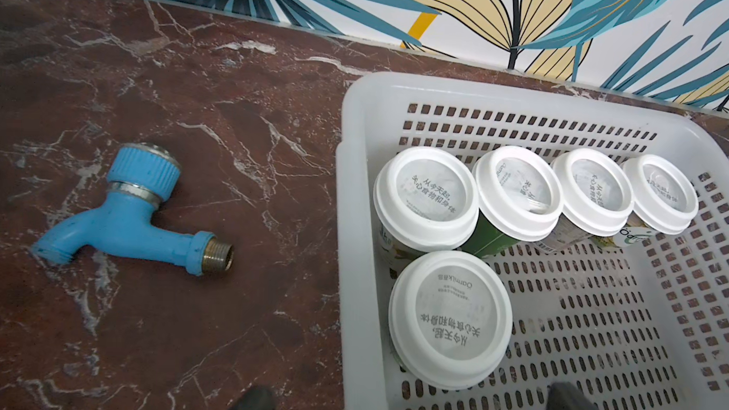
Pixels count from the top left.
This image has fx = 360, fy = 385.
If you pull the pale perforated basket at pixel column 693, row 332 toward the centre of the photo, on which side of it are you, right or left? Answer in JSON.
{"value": "left"}

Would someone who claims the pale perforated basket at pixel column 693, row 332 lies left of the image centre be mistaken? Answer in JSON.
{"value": "yes"}

